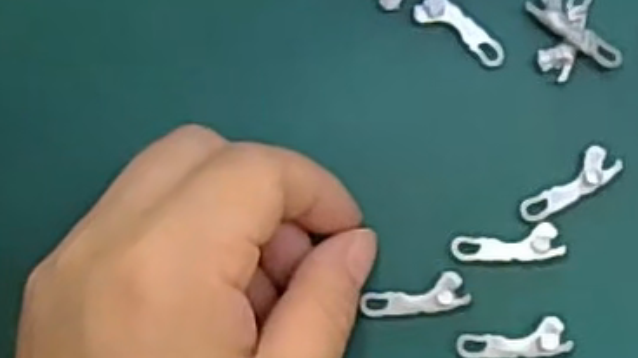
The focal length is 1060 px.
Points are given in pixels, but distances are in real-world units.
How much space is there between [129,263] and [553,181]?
0.119 meters

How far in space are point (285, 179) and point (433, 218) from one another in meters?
0.051

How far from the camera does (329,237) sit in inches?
11.04

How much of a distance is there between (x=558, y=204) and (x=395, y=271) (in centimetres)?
4.7

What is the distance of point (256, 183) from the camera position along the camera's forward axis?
0.252 m

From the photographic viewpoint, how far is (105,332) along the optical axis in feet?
0.758

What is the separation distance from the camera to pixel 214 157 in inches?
10.28

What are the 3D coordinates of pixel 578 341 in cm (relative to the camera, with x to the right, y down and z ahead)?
(6.7, 4.2, 28.3)

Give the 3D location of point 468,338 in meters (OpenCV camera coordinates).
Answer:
(0.039, 0.042, 0.286)

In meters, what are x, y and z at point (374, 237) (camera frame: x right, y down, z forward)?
(0.015, 0.016, 0.288)

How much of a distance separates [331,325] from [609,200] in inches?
3.25

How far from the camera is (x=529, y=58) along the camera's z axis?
290 mm

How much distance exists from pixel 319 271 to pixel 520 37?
8.5cm

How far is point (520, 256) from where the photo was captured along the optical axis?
286 mm

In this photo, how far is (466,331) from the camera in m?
0.286

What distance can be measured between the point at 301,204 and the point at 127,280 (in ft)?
0.173

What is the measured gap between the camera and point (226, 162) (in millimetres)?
258

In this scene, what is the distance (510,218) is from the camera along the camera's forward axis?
288 mm
